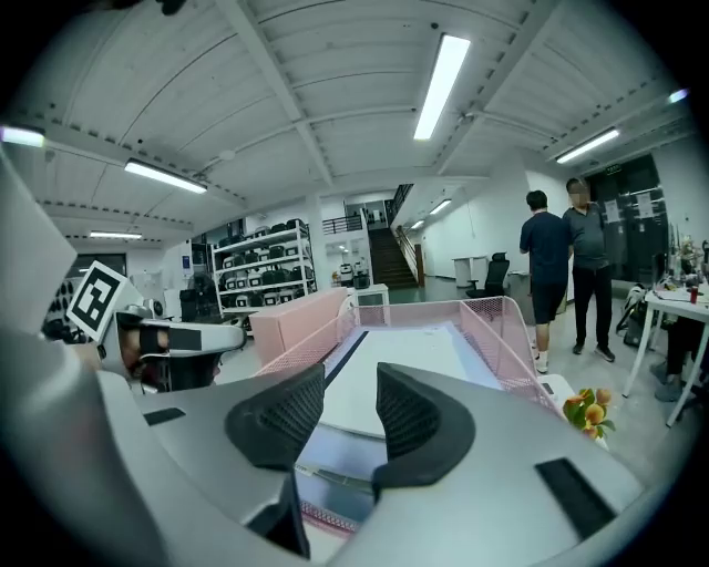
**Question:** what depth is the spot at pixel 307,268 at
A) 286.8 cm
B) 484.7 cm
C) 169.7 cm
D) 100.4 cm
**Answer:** A) 286.8 cm

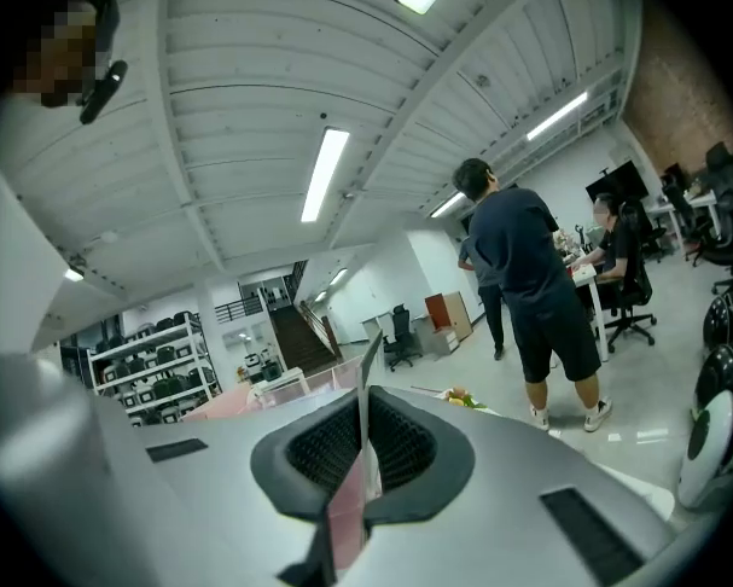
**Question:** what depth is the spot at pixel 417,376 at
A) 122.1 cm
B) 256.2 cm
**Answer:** B) 256.2 cm

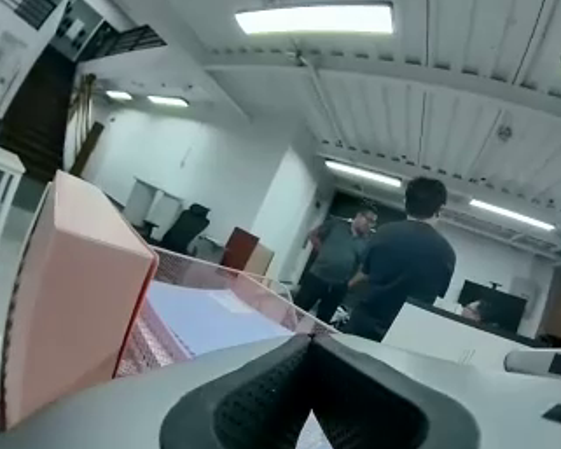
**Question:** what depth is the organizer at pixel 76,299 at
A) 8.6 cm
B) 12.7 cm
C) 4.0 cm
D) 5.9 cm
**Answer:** B) 12.7 cm

